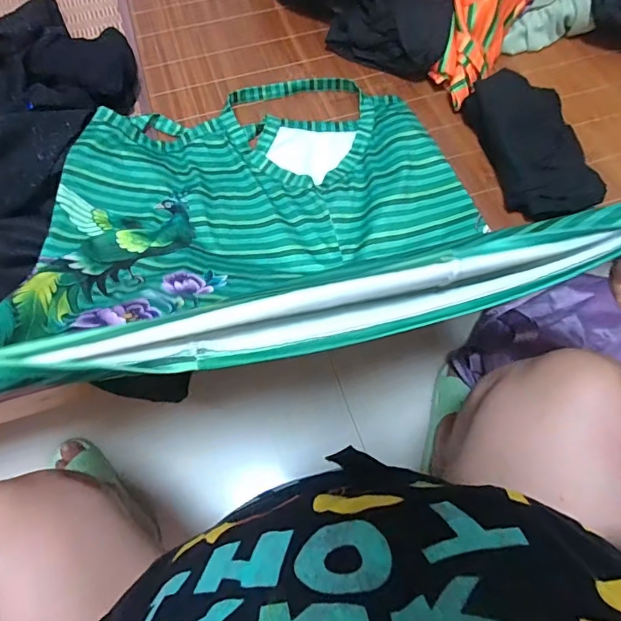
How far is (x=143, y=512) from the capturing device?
31.70 inches

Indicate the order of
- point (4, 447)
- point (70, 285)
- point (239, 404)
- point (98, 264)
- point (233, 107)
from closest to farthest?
1. point (70, 285)
2. point (98, 264)
3. point (233, 107)
4. point (239, 404)
5. point (4, 447)

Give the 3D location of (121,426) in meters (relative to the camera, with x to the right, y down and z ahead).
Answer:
(-0.328, 0.193, 0.785)

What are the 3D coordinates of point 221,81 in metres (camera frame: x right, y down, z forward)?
(-0.138, -0.355, 0.644)

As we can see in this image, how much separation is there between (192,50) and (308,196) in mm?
359

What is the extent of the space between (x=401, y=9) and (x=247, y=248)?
424mm

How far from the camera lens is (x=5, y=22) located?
53.7cm

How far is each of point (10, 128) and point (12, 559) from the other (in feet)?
1.439

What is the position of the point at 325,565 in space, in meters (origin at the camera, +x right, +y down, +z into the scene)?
(0.006, 0.131, 0.263)

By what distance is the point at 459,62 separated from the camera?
23.65 inches

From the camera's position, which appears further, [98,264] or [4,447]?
[4,447]

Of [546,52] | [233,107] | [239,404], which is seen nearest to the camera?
[233,107]

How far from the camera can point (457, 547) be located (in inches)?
10.54

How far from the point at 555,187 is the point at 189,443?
0.681 meters

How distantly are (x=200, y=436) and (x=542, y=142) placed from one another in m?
0.691

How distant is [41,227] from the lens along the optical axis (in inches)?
18.98

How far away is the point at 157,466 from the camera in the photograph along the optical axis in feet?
2.620

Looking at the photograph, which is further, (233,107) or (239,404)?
(239,404)

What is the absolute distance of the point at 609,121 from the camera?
620 mm

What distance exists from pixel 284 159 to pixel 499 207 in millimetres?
275

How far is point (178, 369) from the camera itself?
28.7 centimetres

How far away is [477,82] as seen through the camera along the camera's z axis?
0.596 m

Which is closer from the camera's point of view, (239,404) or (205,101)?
(205,101)
